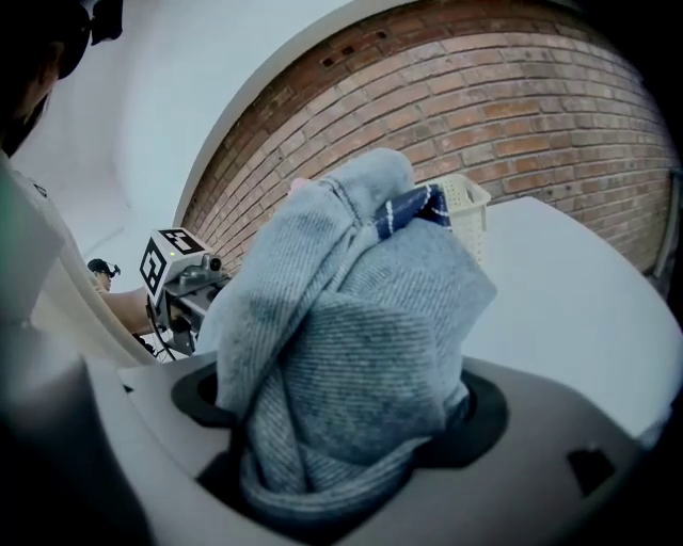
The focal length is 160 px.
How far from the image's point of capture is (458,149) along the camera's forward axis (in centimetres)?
33.3

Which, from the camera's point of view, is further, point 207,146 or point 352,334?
point 207,146

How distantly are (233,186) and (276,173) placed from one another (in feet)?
0.944

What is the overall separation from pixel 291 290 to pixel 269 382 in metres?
0.044

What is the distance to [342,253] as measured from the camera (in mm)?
76

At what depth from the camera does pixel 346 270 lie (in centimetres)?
7.6

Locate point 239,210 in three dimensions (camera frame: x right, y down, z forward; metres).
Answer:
(-0.499, -0.321, 0.741)

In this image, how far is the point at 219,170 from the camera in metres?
0.626

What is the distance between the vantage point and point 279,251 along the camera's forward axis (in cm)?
6.7

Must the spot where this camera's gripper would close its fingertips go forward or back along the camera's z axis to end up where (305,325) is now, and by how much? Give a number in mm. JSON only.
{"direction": "back", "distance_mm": 39}

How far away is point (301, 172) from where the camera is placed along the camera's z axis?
0.537 m

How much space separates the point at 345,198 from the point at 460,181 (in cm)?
34.3

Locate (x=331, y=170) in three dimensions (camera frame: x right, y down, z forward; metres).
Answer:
(-0.013, -0.352, 0.503)

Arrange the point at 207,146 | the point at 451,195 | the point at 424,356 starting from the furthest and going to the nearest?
the point at 207,146 > the point at 451,195 > the point at 424,356

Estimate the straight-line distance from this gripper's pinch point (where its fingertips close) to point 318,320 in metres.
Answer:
0.052

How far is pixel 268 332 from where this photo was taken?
0.203 feet

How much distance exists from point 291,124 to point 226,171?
0.419 m

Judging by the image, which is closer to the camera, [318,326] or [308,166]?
[318,326]

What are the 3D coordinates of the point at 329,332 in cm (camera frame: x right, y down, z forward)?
(-0.2, 2.5, 6.3)

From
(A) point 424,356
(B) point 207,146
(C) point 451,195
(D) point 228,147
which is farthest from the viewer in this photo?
(D) point 228,147

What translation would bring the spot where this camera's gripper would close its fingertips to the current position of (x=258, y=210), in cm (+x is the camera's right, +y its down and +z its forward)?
(-35.8, -34.7, 59.6)

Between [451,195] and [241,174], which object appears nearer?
[451,195]

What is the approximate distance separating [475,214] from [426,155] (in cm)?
38.6

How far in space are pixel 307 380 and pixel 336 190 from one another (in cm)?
9.0

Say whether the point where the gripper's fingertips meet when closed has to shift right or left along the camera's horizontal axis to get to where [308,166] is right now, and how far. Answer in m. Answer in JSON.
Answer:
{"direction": "left", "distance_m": 0.088}

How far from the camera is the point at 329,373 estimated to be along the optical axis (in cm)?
5.9

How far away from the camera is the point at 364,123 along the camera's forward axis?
0.381m
